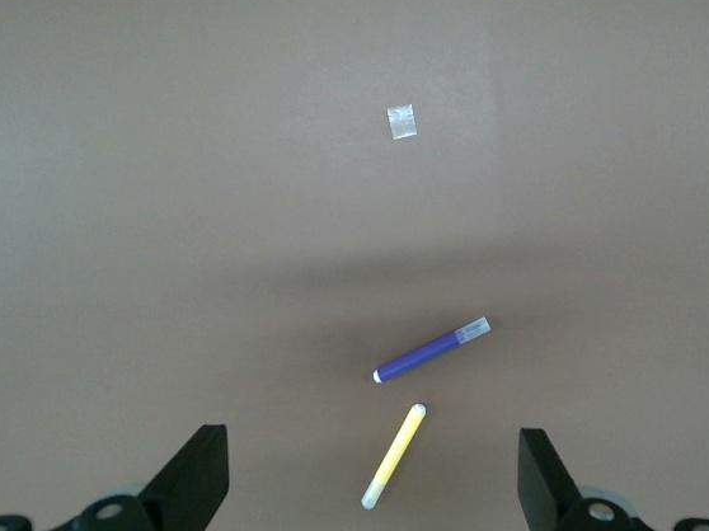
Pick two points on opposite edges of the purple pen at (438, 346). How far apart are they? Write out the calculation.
True size ≈ 13.4 cm
Opposite edges: (373, 378), (488, 323)
Apparent size = √((488 - 373)² + (378 - 323)²) = 127 px
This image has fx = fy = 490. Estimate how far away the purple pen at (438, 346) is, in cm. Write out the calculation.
Distance from the camera = focal length · true size / apparent size = 490 · 13.4 / 127 = 51.7 cm
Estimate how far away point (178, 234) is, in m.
0.50
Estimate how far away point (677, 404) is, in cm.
52.8
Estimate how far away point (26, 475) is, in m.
0.55
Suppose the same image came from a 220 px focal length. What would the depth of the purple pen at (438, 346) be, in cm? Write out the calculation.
Distance from the camera = focal length · true size / apparent size = 220 · 13.4 / 127 = 23.2 cm
